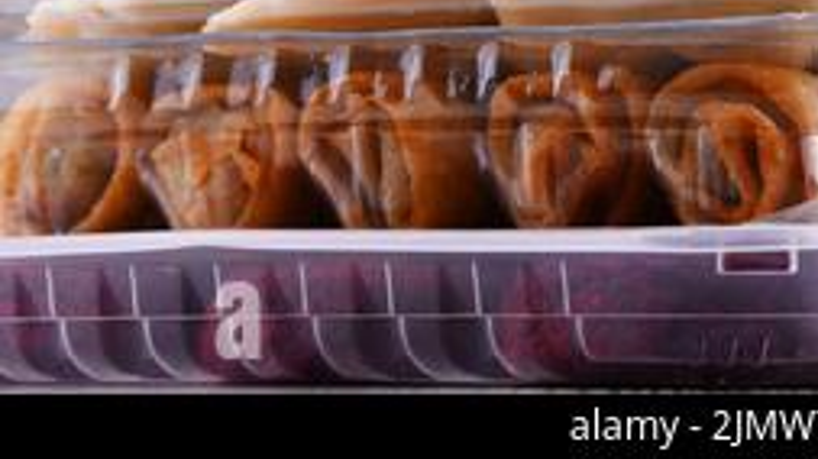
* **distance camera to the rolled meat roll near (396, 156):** 71.3cm
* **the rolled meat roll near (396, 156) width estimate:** 3.1cm
